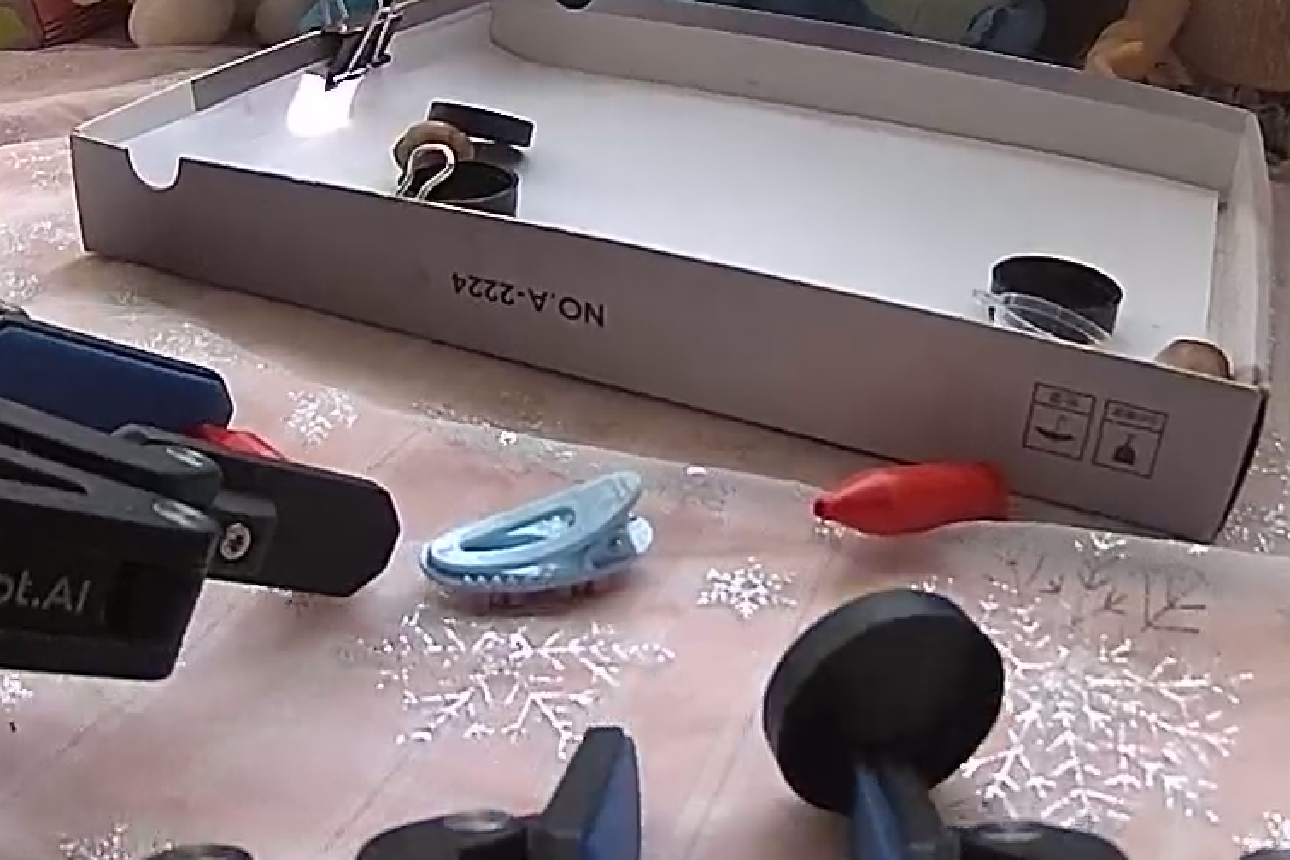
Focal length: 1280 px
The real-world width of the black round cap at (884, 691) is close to 3 centimetres.
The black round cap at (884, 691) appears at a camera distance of 14 centimetres.
